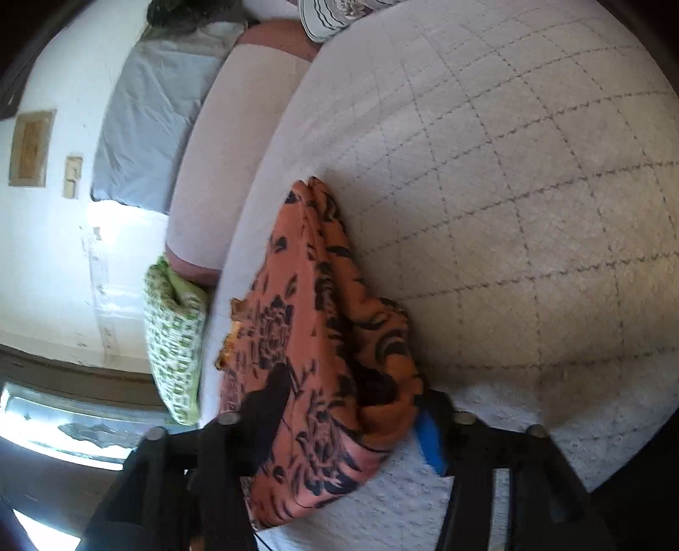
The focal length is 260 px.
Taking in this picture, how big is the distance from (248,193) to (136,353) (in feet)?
4.16

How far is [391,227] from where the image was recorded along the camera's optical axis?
153mm

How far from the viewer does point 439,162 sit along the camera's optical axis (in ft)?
0.42

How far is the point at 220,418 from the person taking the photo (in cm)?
7.6

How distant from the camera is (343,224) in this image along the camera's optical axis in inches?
7.61

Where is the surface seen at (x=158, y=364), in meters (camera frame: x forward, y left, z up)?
(0.701, 0.640, -0.229)

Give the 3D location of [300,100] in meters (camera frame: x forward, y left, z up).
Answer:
(0.369, 0.081, 0.359)

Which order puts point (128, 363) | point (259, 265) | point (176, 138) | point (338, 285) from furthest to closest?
point (128, 363) > point (176, 138) > point (259, 265) > point (338, 285)

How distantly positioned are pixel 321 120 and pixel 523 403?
1.107ft

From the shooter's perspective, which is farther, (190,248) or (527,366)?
(190,248)

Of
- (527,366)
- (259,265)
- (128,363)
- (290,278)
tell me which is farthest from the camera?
(128,363)

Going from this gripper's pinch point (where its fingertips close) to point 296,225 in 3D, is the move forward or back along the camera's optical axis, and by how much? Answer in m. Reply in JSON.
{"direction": "forward", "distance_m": 0.067}

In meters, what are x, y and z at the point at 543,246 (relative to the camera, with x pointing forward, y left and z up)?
(0.079, -0.078, 0.020)

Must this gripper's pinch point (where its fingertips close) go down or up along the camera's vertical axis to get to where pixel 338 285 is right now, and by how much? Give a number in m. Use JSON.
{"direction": "up", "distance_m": 0.044}

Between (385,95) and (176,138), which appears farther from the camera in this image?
(176,138)

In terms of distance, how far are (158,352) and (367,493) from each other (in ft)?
2.75

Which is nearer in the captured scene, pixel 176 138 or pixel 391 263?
pixel 391 263

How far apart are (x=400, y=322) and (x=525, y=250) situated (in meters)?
0.07

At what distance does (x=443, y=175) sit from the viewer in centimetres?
12.4

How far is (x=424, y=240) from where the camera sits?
0.430ft

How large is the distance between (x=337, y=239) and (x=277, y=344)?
0.287 feet

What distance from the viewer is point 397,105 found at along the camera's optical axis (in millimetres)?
159

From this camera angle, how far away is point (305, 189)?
0.20 m

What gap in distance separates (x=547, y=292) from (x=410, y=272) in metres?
0.07

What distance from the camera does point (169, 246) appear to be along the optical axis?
2.214ft

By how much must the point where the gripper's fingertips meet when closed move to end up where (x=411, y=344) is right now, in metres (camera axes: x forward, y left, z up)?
(0.001, -0.033, 0.012)

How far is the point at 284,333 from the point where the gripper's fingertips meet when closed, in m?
0.07
